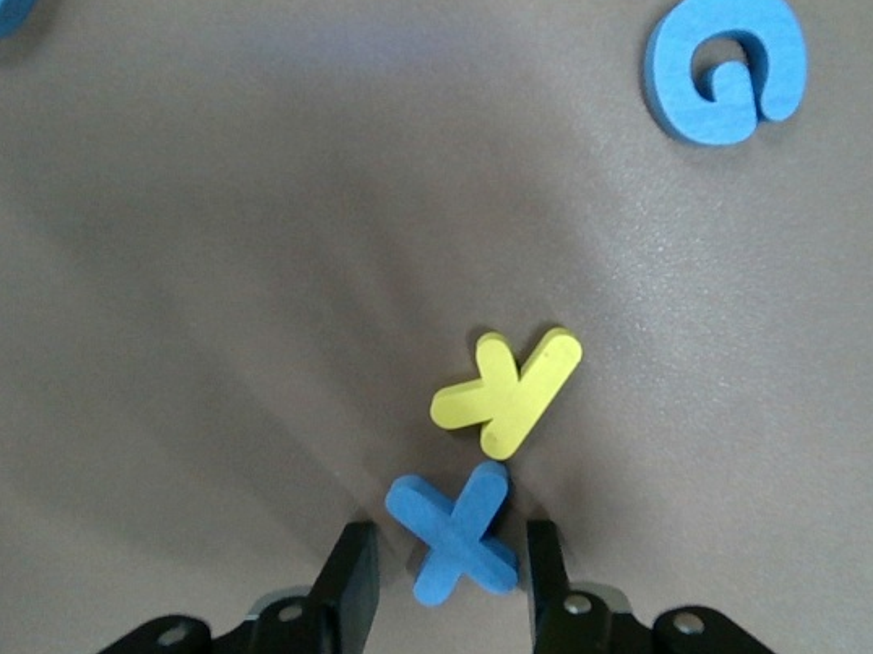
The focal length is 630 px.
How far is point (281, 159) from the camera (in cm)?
13.6
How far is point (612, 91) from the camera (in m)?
0.135
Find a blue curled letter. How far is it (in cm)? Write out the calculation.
Position in the image: (747, 13)
Endpoints: (649, 101), (798, 26)
Span in pixels = √((798 − 649)² + (101 − 26)²) = 167 px
Physical span ≈ 3.3 cm
Depth = focal length × physical span ÷ span in pixels = 630 × 3.3 ÷ 167 = 12.4 cm
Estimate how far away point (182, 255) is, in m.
0.140
